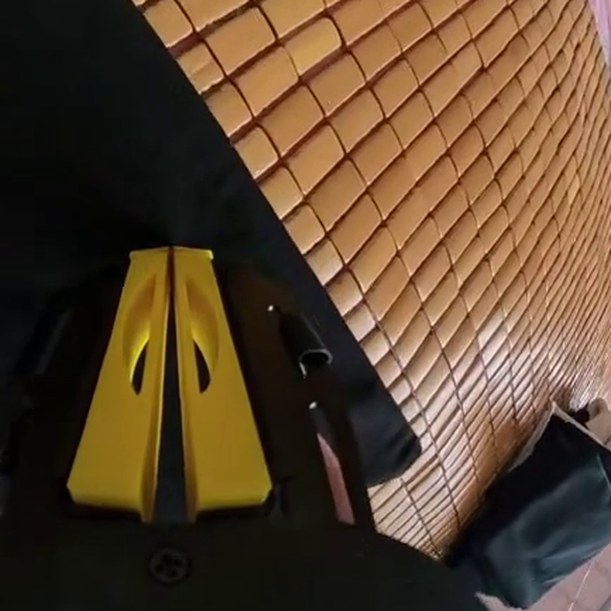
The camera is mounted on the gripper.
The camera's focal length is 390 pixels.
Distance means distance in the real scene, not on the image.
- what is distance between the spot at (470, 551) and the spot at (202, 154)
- 0.638 m
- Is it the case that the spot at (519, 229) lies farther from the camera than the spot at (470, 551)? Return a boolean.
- false
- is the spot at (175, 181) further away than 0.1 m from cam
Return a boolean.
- true
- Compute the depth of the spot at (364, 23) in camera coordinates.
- 0.215 m
